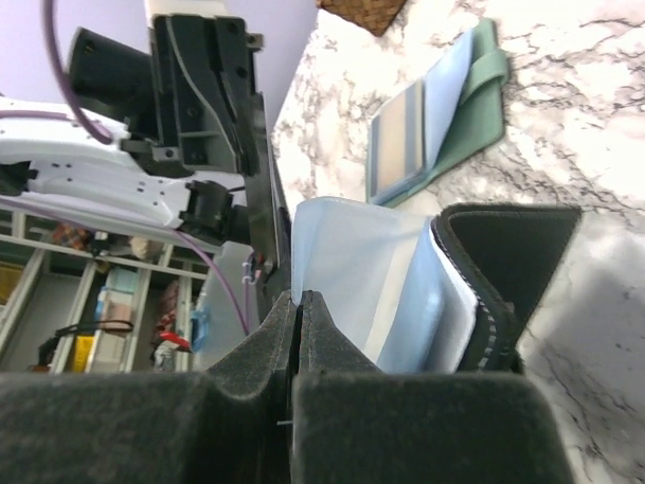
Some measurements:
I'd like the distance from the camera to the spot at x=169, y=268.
I'd estimate 110.3 inches.
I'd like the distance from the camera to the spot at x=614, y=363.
I'd estimate 7.1 inches.
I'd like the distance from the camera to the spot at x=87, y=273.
I'd estimate 105.2 inches.
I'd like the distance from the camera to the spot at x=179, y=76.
I'd estimate 11.0 inches.
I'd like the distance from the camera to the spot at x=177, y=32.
I'd estimate 10.5 inches.
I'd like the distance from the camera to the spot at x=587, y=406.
I'd estimate 7.4 inches.
